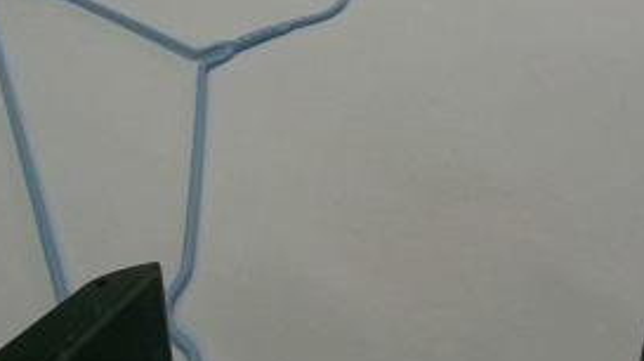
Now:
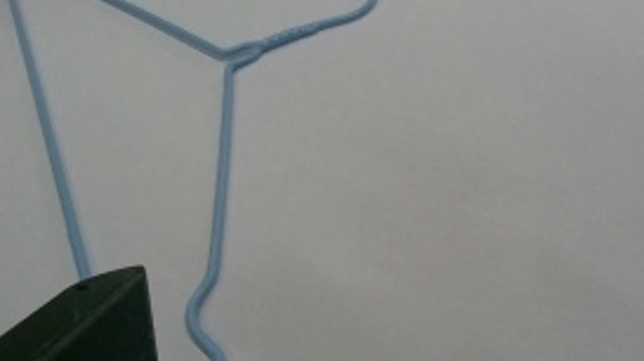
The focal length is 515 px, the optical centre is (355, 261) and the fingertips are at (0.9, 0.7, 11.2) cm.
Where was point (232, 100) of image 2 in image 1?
[205, 99]
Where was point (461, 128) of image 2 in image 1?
[434, 123]
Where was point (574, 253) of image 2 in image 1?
[550, 245]
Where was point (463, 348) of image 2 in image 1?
[439, 337]
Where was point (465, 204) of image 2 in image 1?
[440, 196]
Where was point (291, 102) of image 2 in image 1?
[264, 100]
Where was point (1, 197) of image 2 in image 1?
out of view
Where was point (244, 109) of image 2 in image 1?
[217, 108]
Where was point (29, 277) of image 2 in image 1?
[1, 279]
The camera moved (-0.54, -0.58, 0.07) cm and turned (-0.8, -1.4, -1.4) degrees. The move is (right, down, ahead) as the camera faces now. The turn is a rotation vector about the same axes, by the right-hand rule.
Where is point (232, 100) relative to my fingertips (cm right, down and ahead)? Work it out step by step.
Match in image 1: (205, 99)
Lens distortion: small
Corrected for the turn = (205, 99) rotated by (0.8, 1.4, 1.4) degrees = (222, 89)
Parallax in y = 89 - 100 = -11 px
Pixels from centre = 89 - 261 = -172 px
Depth = (focal length * move down - pixels from centre * move ahead) / parallax = (515 * (-0.58) - (-172) * 0.07) / (-11) = (-298.7 - (-12.04)) / (-11) = -286.66 / (-11) = 26.1 cm
Right of the camera = (x - centre x) * depth / focal length = (232 - 355) * 26.1 / 515 = -6.2 cm
Down from the camera = (y - centre y) * depth / focal length = (100 - 261) * 26.1 / 515 = -8.2 cm
Offset = (right, down, depth) - fingertips = (-6.2, -8.2, 26.1) - (0.9, 0.7, 11.2) = (-7.1, -8.9, 14.9) cm
Would the fingertips close on that exact spot? no
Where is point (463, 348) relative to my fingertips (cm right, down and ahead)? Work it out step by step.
Match in image 1: (439, 337)
Lens distortion: small
Corrected for the turn = (439, 337) rotated by (0.8, 1.4, 1.4) degrees = (450, 332)
Parallax in y = 332 - 348 = -16 px
Pixels from centre = 332 - 261 = 71 px
Depth = (focal length * move down - pixels from centre * move ahead) / parallax = (515 * (-0.58) - 71 * 0.07) / (-16) = (-298.7 - 4.97) / (-16) = -303.67 / (-16) = 19.0 cm
Right of the camera = (x - centre x) * depth / focal length = (463 - 355) * 19.0 / 515 = 4.0 cm
Down from the camera = (y - centre y) * depth / focal length = (348 - 261) * 19.0 / 515 = 3.2 cm
Offset = (right, down, depth) - fingertips = (4.0, 3.2, 19.0) - (0.9, 0.7, 11.2) = (3.1, 2.5, 7.8) cm
Would the fingertips close on that exact spot? no
